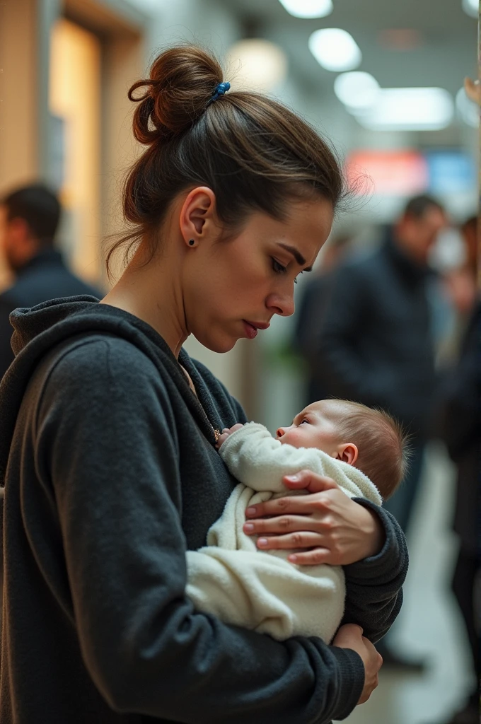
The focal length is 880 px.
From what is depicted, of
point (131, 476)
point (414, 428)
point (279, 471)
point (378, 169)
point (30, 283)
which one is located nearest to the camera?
point (131, 476)

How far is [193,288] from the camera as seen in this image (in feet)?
3.54

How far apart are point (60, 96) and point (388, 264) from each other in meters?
1.78

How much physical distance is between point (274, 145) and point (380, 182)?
10.4m

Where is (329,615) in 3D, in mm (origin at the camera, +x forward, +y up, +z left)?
(1063, -305, -108)

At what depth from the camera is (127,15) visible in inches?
176

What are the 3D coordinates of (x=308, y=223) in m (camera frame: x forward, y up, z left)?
(1.08, 0.17, -0.08)

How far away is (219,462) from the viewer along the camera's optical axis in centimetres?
112

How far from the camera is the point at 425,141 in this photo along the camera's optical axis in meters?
11.9

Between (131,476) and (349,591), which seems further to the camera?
(349,591)

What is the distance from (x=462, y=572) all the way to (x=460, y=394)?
684 millimetres

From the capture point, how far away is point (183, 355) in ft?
4.12

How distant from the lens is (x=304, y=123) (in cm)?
113

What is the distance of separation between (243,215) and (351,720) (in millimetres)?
2334

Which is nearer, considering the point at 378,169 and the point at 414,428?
the point at 414,428

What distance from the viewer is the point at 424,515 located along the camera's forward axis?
695 cm

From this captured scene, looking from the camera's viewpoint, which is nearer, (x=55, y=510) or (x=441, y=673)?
(x=55, y=510)

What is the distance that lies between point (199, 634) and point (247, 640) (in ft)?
0.23

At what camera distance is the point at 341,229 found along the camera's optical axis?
32.5ft

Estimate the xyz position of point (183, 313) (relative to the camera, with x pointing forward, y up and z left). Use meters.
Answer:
(1.12, 0.06, 0.07)

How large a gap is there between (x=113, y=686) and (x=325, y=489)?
0.36m

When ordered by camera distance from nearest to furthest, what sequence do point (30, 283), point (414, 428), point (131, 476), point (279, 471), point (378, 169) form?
point (131, 476)
point (279, 471)
point (30, 283)
point (414, 428)
point (378, 169)

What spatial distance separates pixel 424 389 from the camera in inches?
159
